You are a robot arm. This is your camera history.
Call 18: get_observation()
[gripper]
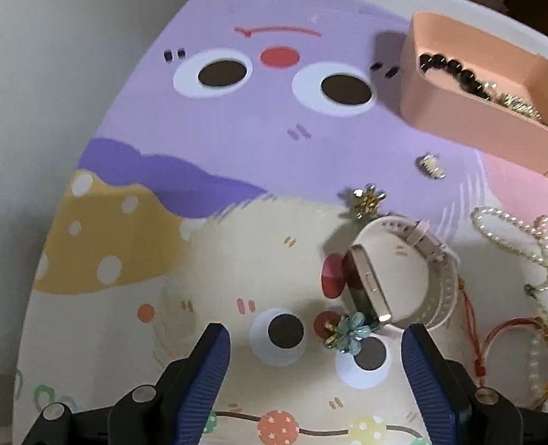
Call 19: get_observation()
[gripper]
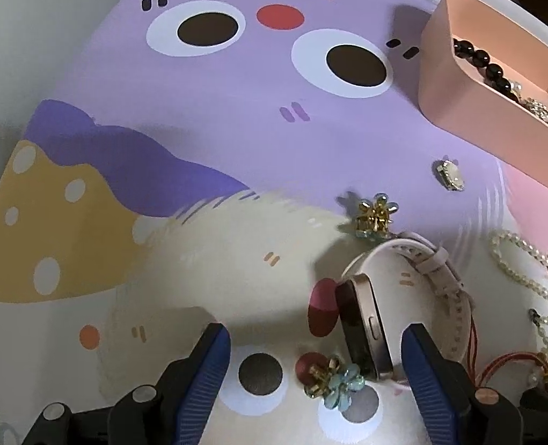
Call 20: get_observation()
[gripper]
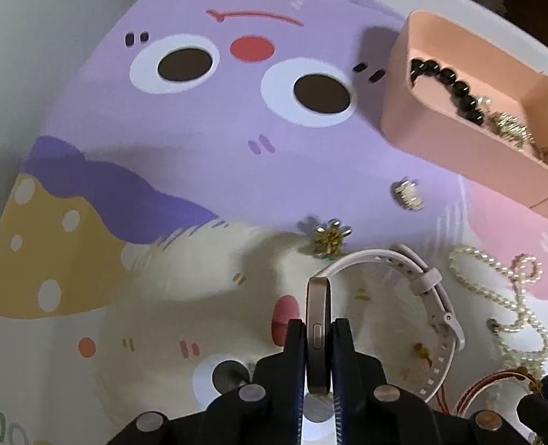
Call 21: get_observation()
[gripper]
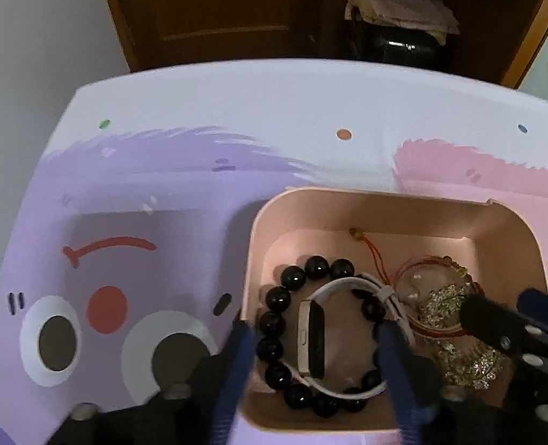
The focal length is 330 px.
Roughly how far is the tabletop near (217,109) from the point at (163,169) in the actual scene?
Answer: about 0.08 m
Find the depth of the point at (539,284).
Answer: about 0.15 m
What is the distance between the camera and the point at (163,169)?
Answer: about 0.25 m
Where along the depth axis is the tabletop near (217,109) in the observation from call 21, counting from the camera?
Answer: about 0.29 m
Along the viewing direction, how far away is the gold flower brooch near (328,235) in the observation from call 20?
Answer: about 0.16 m
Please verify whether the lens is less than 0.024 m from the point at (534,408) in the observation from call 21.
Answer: no
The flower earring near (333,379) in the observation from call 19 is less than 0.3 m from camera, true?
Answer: yes
